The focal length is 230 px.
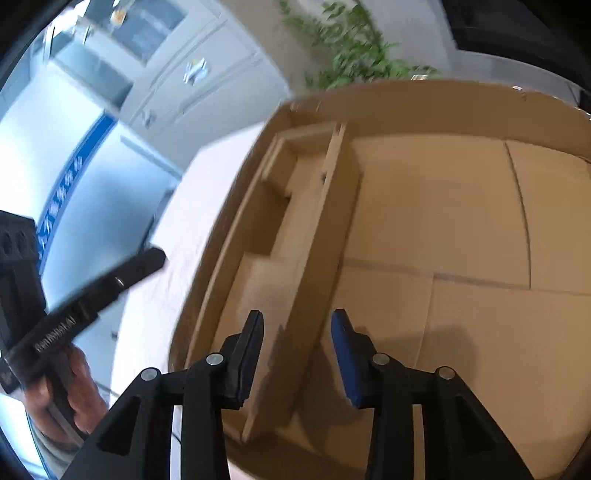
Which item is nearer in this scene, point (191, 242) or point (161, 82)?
point (191, 242)

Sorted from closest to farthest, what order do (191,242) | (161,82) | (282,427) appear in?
(282,427) → (191,242) → (161,82)

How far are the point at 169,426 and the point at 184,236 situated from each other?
0.344m

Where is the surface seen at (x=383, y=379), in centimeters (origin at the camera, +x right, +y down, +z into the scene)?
(3.0, 4.1, 6.2)

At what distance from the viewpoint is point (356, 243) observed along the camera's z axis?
187 millimetres

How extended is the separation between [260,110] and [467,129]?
566mm

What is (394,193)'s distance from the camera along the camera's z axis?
7.25 inches

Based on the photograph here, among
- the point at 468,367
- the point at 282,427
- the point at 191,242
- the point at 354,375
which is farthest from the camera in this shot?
the point at 191,242

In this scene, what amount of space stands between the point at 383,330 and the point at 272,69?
0.588 m

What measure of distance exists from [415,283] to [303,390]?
121mm

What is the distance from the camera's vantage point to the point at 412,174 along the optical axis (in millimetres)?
181

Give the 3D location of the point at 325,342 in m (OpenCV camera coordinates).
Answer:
(0.026, 0.069, 0.167)

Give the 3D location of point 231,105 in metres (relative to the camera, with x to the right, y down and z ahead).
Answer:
(-0.185, -0.443, 0.555)

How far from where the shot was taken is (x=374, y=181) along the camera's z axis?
0.198 m

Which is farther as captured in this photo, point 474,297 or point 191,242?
point 191,242

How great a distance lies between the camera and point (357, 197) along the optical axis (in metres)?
0.202

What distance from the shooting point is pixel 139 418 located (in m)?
0.041

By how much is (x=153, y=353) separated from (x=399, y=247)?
1.224 feet

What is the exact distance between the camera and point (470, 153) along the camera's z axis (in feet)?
0.497

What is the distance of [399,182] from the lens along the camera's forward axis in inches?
7.28

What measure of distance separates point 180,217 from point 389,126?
1.219ft

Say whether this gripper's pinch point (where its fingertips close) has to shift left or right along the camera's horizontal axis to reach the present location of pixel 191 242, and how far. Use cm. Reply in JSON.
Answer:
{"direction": "left", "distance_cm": 16.0}

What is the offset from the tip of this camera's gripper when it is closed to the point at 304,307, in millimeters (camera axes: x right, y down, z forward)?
(7, 0, 24)

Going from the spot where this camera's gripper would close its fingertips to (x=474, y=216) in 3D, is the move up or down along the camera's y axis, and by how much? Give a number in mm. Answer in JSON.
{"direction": "up", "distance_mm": 67}

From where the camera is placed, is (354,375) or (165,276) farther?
(165,276)

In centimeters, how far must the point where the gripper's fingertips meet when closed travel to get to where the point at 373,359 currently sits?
6.4

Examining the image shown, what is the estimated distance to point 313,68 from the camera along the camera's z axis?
20.25 inches
